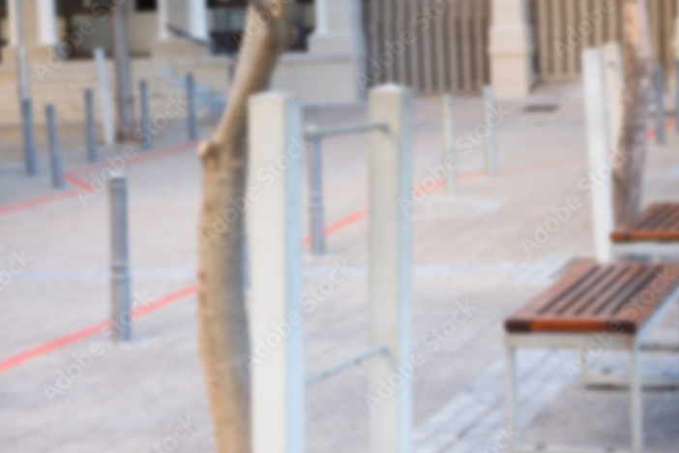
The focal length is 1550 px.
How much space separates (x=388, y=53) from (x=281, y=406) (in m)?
28.0

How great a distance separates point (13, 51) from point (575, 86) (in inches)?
447

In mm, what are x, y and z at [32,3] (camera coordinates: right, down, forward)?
(-6549, -4753, 33039)

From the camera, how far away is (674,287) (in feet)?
23.8

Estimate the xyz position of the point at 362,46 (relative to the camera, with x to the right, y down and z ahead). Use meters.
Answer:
(0.47, -3.68, 31.79)

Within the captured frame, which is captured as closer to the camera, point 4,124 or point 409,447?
point 409,447

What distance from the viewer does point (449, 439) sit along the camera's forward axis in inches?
279

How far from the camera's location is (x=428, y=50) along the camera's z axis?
1249 inches

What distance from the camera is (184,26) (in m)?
31.8

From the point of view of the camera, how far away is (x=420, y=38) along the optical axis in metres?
31.7

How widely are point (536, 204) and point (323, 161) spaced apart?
572 centimetres

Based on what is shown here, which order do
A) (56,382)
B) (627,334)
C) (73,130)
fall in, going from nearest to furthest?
1. (627,334)
2. (56,382)
3. (73,130)

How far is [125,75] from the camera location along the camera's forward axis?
76.8 feet

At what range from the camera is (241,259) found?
221 inches

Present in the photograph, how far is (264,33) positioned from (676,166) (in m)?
12.8

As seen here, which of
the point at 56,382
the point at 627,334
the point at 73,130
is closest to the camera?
the point at 627,334

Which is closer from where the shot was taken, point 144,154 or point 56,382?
point 56,382

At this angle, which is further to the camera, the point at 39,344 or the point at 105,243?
the point at 105,243

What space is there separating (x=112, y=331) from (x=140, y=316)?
2.68 ft

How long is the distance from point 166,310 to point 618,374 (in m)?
3.82

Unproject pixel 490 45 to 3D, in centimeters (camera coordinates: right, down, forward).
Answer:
(299, -359, 3065)

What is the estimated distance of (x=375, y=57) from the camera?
32.3m

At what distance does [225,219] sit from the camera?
18.0ft
